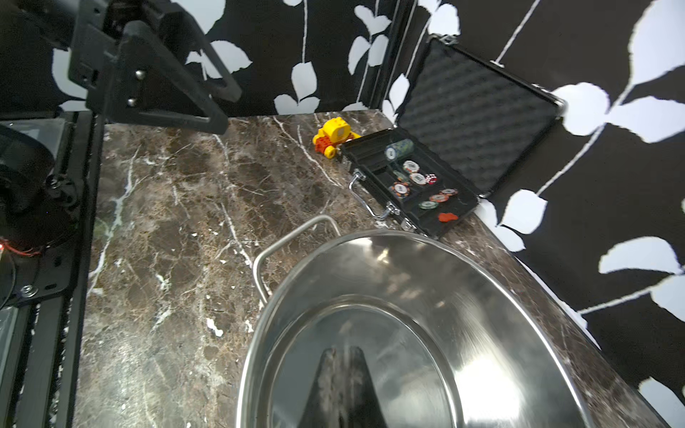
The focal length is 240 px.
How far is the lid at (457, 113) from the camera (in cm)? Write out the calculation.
Actual span ≈ 28.8 cm
Edge pixels: (410, 89), (527, 150)
Span in the image = √((527 - 410)² + (150 - 89)²) = 132 px
Depth = focal length × actual span / span in the image = 240 × 28.8 / 132 = 52.4 cm
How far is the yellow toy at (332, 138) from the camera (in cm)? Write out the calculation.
Actual span ≈ 9.1 cm
Edge pixels: (319, 152), (348, 124)
Span in the image = √((348 - 319)² + (152 - 124)²) = 40 px
Depth = focal length × actual span / span in the image = 240 × 9.1 / 40 = 54.6 cm
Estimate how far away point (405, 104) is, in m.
0.622
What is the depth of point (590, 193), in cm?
41.1
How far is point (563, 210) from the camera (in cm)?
44.7
